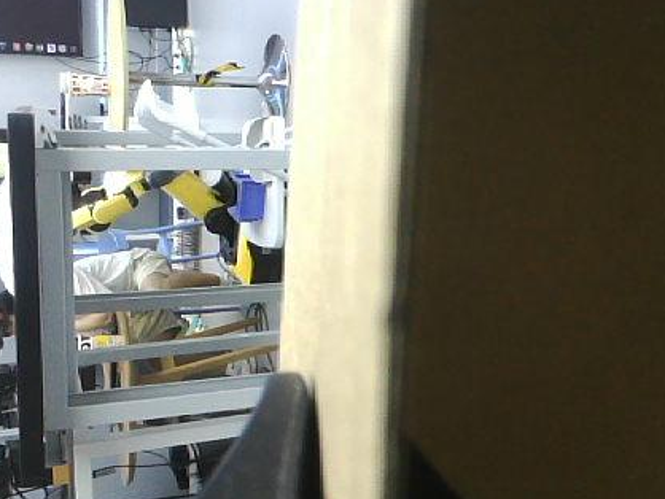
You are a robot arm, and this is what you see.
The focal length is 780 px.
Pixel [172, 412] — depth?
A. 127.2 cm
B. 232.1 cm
B
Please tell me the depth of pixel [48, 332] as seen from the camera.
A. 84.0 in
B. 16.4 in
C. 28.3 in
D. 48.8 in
A
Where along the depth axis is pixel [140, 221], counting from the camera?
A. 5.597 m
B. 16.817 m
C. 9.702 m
A
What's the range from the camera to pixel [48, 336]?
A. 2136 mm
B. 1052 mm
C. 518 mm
A
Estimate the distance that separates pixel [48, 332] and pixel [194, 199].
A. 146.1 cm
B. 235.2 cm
B
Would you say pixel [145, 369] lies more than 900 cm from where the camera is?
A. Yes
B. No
B
